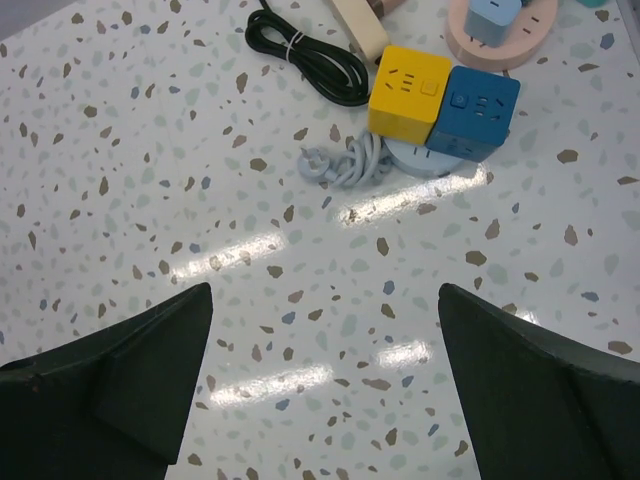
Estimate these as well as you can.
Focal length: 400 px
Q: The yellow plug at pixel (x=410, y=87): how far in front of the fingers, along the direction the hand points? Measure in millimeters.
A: 233
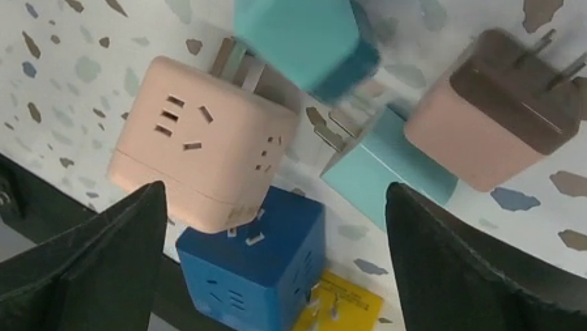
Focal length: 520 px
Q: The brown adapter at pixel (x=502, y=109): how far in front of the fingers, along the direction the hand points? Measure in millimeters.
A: 28
